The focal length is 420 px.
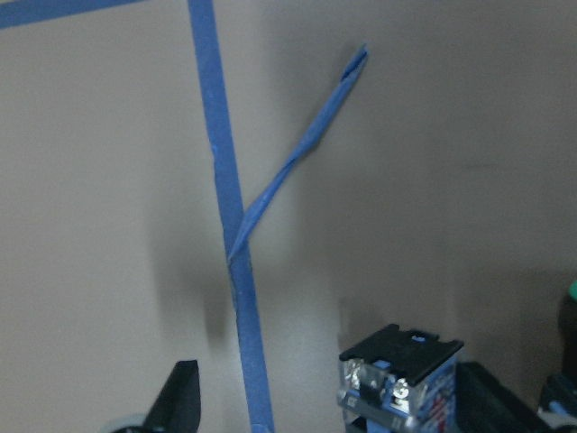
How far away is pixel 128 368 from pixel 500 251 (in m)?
0.16

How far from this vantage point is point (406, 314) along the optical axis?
0.548ft

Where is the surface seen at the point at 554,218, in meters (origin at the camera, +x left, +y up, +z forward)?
(-0.100, 0.000, 0.159)

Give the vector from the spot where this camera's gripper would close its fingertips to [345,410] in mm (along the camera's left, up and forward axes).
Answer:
(-9, -17, 1)

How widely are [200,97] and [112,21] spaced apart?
4.8 cm

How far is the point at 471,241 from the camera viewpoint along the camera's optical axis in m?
0.16

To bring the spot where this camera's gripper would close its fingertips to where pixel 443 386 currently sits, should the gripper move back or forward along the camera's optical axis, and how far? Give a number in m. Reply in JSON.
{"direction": "back", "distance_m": 0.024}

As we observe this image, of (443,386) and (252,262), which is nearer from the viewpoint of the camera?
(443,386)

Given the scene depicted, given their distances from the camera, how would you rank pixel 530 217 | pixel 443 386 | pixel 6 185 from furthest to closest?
pixel 6 185 > pixel 530 217 > pixel 443 386

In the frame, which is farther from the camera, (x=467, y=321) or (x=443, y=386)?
(x=467, y=321)

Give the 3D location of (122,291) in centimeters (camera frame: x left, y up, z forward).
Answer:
(7.2, -3.1, 17.8)

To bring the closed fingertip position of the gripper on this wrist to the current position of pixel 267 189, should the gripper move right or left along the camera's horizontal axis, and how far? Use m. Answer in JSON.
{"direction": "left", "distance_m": 0.022}

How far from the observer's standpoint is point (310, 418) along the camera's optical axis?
0.570 ft

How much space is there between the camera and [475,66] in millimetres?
157

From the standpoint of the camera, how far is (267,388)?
175 millimetres

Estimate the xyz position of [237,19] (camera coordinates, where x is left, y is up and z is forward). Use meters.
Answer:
(0.021, 0.079, 0.166)

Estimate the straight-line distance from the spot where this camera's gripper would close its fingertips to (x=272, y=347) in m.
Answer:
0.02

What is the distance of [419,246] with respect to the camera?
165mm

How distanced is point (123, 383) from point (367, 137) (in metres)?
0.15

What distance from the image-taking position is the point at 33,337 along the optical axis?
0.605 feet

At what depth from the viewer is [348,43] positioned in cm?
16.2

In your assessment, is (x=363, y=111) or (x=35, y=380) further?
(x=35, y=380)

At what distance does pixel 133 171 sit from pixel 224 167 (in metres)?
0.04

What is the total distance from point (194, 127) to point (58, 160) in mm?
61

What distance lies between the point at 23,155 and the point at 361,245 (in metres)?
0.15

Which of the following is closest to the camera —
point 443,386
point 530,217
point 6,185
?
point 443,386

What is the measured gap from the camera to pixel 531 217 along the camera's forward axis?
16.0cm
